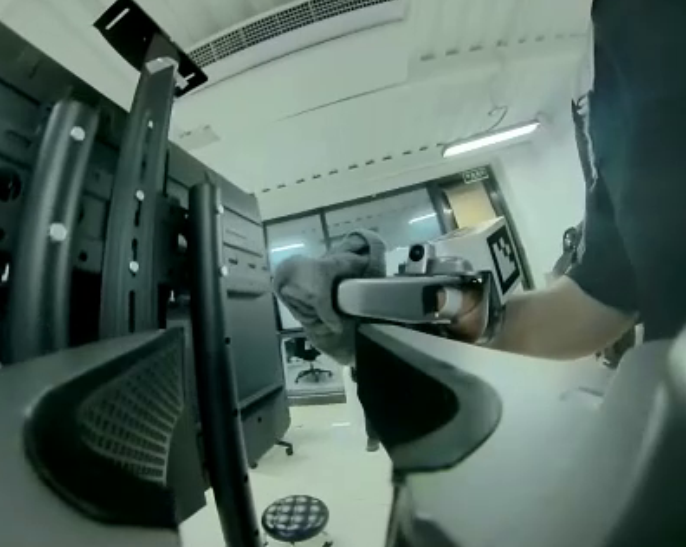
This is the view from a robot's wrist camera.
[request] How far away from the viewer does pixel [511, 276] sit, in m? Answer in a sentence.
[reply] The range from the camera to pixel [511, 276] is 0.245 metres.
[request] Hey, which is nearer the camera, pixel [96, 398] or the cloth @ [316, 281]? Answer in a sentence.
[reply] In this photo, of pixel [96, 398] and the cloth @ [316, 281], the one closer to the camera is pixel [96, 398].
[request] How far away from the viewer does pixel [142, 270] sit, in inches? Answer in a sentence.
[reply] Seen from the camera, pixel [142, 270] lies at a depth of 9.7 inches.
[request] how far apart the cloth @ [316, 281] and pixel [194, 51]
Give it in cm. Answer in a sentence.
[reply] Pixel [194, 51] lies at a distance from the cloth @ [316, 281] of about 157.2 centimetres.
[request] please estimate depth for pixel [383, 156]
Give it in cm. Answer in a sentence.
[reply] The distance from the camera to pixel [383, 156] is 330.8 centimetres.
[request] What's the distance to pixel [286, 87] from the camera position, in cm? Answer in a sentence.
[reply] From the lens, pixel [286, 87] is about 135.4 centimetres away.
